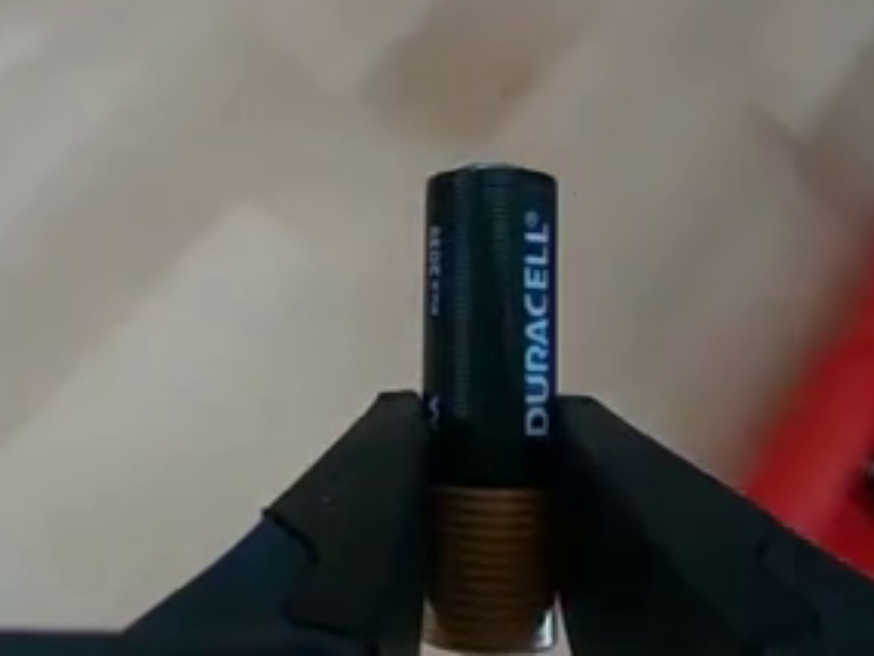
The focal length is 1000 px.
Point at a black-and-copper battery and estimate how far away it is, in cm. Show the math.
Pixel: (492, 396)
Endpoints: (488, 166), (491, 654)
Size in pixels = sqrt((491 - 488)^2 + (654 - 166)^2) = 488 px
Physical size: about 4.9 cm
Distance from the camera = focal length * physical size / size in pixels = 1000 * 4.9 / 488 = 10.0 cm
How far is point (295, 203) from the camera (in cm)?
32.6
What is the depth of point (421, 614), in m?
0.093
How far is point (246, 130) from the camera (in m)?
0.328
